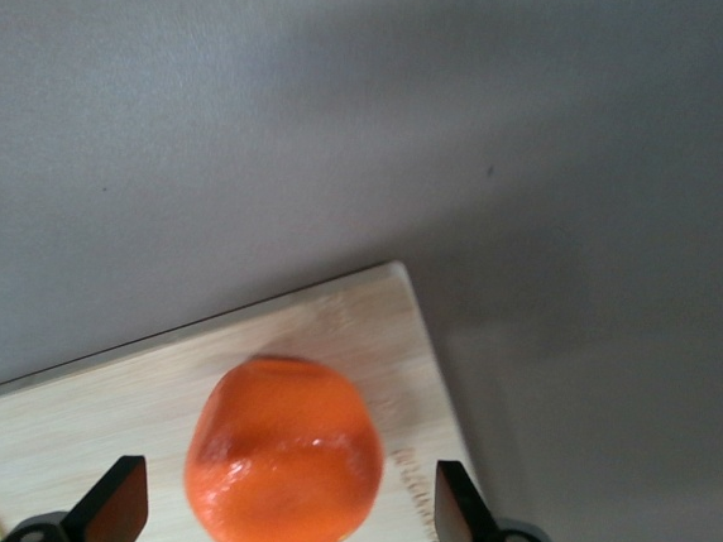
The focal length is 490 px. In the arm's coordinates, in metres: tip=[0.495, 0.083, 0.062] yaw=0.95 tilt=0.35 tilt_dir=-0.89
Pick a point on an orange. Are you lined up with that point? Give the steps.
Orange: at (285, 457)
Going straight down, the gripper lands at: (291, 487)
Offset right in the image ≈ -0.001 m
Offset up in the image ≈ 0.012 m
Image right, in the arm's axes = (cos(yaw), sin(yaw)) = (cos(0.95), sin(0.95)) = (0.582, 0.813)
Image up, in the arm's axes = (-sin(yaw), cos(yaw)) = (-0.813, 0.582)
Move = offset right × image right + offset up × image up = -0.001 × (0.582, 0.813) + 0.012 × (-0.813, 0.582) = (-0.010, 0.006) m
New position = tip + move = (0.495, 0.083) + (-0.010, 0.006) = (0.485, 0.089) m
Distance to move = √((-0.010)² + 0.006²) = 0.012 m
Lined up (within 0.02 m)? 0.012 < 0.02, so yes
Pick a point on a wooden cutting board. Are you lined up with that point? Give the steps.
Wooden cutting board: at (104, 417)
Going straight down, the gripper lands at: (291, 487)
Offset right in the image ≈ -0.098 m
Offset up in the image ≈ -0.018 m (as if seen from straight overhead; perspective puts the point's pixel above the landing spot)
Image right, in the arm's axes = (cos(yaw), sin(yaw)) = (cos(0.95), sin(0.95)) = (0.582, 0.813)
Image up, in the arm's axes = (-sin(yaw), cos(yaw)) = (-0.813, 0.582)
Move = offset right × image right + offset up × image up = -0.098 × (0.582, 0.813) + (-0.018) × (-0.813, 0.582) = (-0.042, -0.090) m
New position = tip + move = (0.495, 0.083) + (-0.042, -0.090) = (0.453, -0.007) m
Distance to move = √((-0.042)² + (-0.090)²) = 0.099 m
Lined up (within 0.02 m)? 0.099 ≥ 0.02, so no
